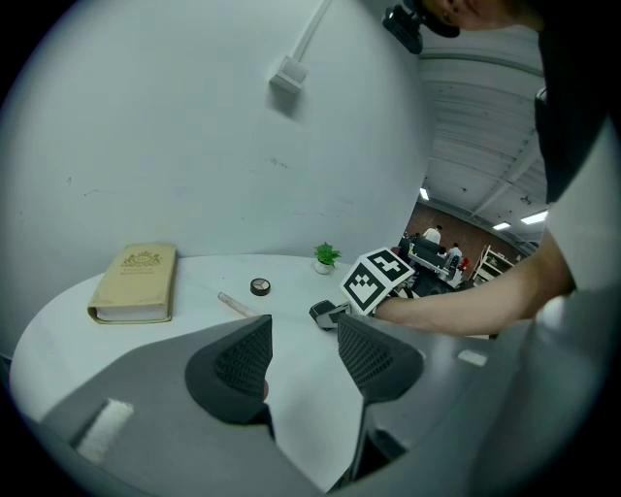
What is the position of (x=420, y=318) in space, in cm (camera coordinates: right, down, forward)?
(15.7, 9.9, 16.0)

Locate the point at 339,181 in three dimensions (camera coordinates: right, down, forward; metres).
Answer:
(0.143, -0.293, 0.604)

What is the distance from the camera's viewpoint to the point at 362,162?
25.36 inches

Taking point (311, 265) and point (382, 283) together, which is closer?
point (382, 283)

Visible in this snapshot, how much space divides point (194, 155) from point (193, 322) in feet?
1.22

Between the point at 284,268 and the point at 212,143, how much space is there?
1.368 ft

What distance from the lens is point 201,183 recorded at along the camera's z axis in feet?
1.02

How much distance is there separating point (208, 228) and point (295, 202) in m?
0.30

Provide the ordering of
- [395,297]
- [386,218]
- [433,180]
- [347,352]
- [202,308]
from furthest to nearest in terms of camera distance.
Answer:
1. [433,180]
2. [386,218]
3. [202,308]
4. [395,297]
5. [347,352]

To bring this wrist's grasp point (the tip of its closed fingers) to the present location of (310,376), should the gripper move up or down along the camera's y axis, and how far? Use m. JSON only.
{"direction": "down", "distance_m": 0.158}

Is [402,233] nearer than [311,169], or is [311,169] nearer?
[311,169]

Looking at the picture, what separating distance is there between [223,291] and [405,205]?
1.69 m

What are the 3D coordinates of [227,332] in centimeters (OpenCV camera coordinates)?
(-4.2, 4.5, 6.6)

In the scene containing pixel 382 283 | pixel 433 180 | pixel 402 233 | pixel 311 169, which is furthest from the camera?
pixel 433 180

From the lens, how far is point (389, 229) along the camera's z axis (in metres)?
1.29

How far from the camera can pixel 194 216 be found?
334 mm

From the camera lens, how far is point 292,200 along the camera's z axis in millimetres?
509

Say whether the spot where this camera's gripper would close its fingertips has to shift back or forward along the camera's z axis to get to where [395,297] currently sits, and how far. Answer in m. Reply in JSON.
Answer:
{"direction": "forward", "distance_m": 0.089}

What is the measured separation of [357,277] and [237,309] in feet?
0.80

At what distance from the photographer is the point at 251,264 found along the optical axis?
0.44 meters

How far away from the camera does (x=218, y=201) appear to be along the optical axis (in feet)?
1.18

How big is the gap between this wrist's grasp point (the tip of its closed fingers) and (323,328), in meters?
0.22

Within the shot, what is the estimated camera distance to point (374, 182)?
78.3cm

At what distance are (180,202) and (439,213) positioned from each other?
6298 mm

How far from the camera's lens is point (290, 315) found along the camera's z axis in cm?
30.8

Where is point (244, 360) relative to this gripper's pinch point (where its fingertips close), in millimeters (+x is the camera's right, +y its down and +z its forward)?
(-42, 8, -46)

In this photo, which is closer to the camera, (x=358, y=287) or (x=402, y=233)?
(x=358, y=287)
